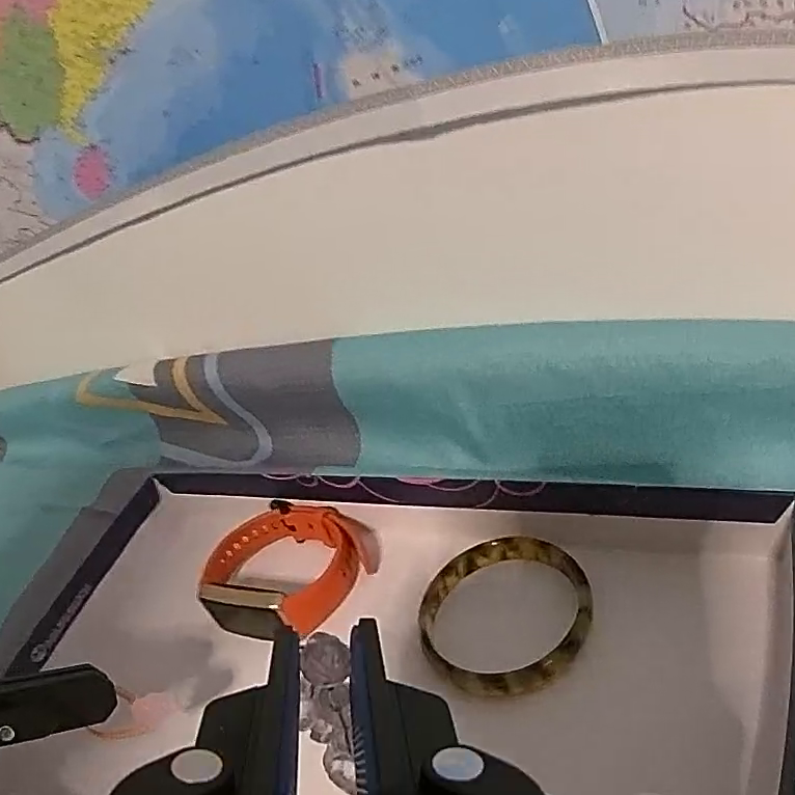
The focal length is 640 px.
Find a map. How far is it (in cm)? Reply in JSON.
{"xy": [6, 1], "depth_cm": 24.0}
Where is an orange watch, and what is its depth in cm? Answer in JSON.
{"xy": [249, 610], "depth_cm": 23.9}
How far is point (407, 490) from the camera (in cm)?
24.5
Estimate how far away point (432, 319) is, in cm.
29.1
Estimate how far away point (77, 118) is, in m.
0.292
